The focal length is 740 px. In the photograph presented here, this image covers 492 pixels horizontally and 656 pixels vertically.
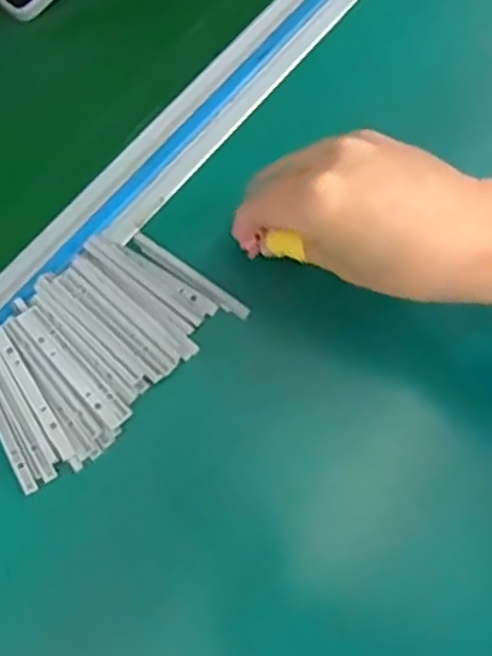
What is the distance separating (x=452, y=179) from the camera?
12.62 inches

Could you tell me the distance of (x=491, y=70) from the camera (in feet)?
1.909

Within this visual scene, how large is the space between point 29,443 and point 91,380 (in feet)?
0.131

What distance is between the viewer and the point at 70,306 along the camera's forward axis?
0.369 meters

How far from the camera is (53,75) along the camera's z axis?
54.0cm

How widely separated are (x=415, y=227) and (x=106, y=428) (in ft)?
0.557

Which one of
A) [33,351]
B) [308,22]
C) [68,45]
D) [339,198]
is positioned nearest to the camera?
[339,198]

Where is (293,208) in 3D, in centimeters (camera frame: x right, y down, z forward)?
(2.0, -5.1, 31.1)

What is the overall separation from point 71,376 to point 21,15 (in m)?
0.237

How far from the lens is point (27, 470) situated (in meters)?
0.352

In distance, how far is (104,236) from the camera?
389mm

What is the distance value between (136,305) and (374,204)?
132 millimetres

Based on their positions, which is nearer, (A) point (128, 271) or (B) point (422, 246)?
(B) point (422, 246)

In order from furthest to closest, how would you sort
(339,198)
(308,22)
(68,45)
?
1. (68,45)
2. (308,22)
3. (339,198)

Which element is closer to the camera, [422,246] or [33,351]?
[422,246]

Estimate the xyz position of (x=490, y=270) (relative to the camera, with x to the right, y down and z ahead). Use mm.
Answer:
(98, -23, 300)

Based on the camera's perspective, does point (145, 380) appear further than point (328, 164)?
Yes

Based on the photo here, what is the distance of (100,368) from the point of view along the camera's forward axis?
1.189 feet

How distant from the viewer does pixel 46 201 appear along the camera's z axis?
0.536 metres

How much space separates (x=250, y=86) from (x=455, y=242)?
191mm

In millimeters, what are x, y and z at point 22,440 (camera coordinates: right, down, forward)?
(-106, 53, 353)

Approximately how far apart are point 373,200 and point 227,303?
109 mm

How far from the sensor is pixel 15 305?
37.5 centimetres
